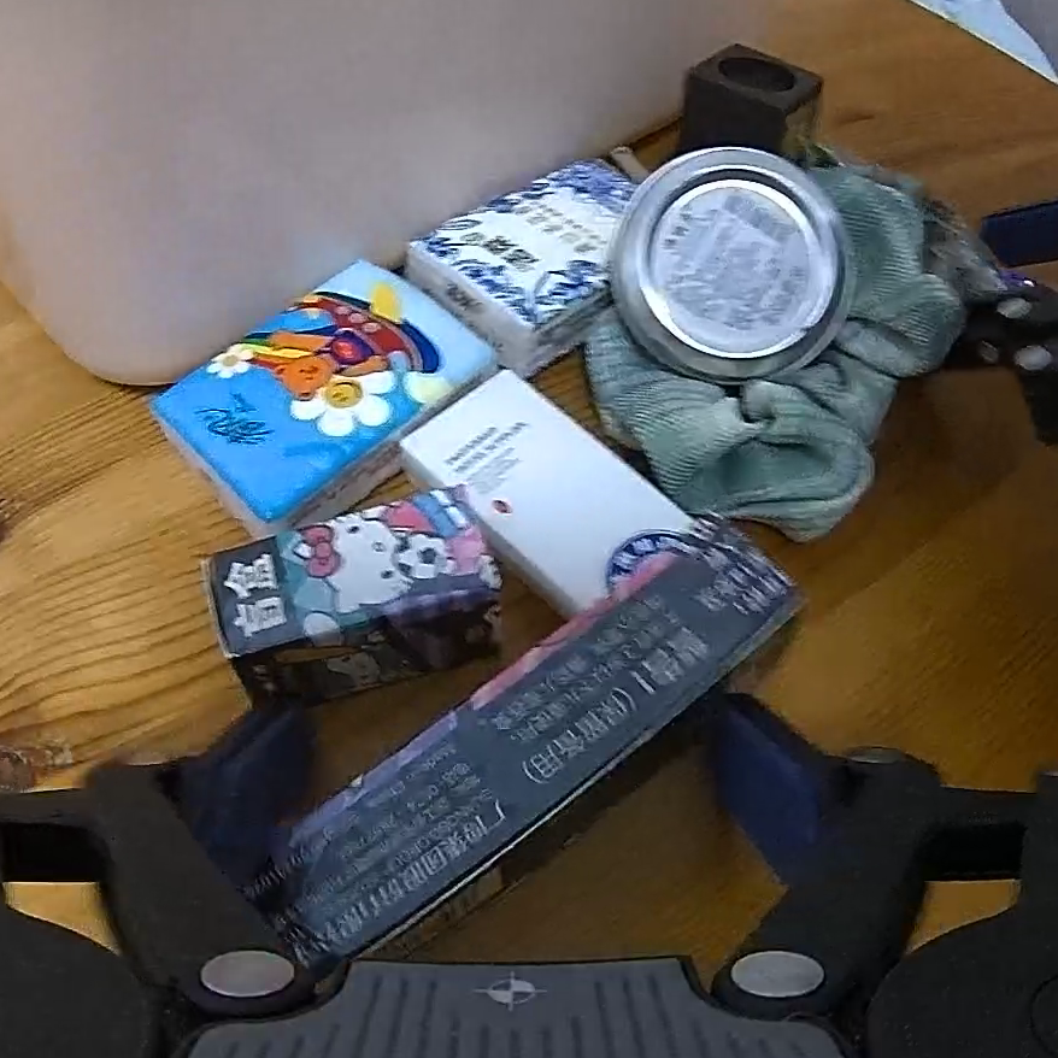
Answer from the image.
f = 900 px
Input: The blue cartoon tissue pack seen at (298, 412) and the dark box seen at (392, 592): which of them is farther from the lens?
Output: The blue cartoon tissue pack
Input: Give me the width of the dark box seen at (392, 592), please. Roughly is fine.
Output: Roughly 0.03 m
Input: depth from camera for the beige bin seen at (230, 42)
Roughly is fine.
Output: Roughly 0.15 m
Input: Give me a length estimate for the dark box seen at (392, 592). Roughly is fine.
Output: Roughly 0.05 m
